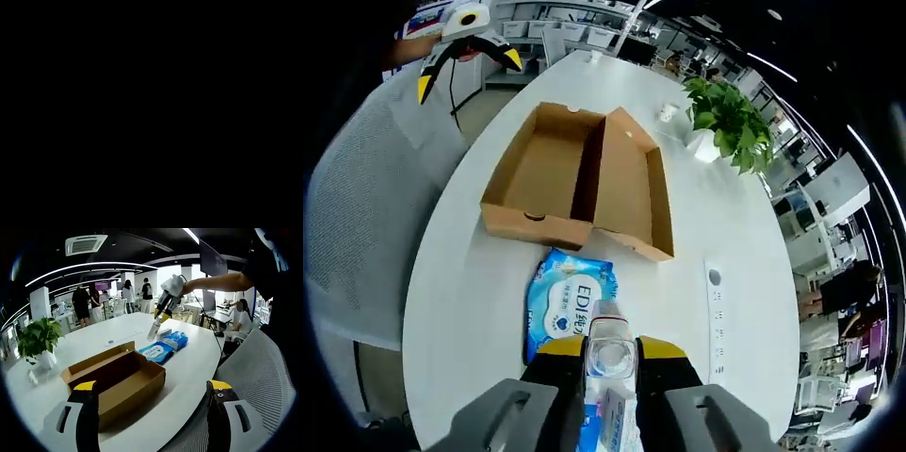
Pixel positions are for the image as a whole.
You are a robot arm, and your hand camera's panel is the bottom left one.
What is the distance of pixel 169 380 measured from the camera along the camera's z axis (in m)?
0.352

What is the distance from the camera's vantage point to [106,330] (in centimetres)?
81.0

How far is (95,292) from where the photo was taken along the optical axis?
2271 mm

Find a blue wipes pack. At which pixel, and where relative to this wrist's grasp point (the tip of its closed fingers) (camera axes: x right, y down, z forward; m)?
(157, 353), offset (0.022, 0.015, 0.324)

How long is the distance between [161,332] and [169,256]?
15.768 feet

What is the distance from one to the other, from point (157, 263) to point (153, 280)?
125.1cm

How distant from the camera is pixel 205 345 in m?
0.555

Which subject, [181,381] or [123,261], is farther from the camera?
[123,261]

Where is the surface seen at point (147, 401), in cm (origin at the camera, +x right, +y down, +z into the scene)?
(-1.9, 19.8, 26.8)

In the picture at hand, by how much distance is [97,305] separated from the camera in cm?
243.7

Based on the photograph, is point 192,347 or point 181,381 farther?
point 192,347

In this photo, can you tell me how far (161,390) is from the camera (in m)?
0.309

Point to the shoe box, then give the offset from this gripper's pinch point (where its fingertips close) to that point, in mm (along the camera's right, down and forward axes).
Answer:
(117, 379), offset (-135, 104, 213)

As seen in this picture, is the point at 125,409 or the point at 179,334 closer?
the point at 125,409

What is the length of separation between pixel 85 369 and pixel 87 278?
282.69 inches

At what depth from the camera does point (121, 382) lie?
33.7 cm

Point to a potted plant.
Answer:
(37,340)

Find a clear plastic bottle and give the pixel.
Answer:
[152, 332]

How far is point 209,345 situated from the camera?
554mm

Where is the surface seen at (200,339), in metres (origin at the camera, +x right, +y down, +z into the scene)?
(0.331, 0.005, 0.630)

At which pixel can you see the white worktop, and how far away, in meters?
[187,368], 0.399 meters

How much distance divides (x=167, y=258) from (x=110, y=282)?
3032 mm
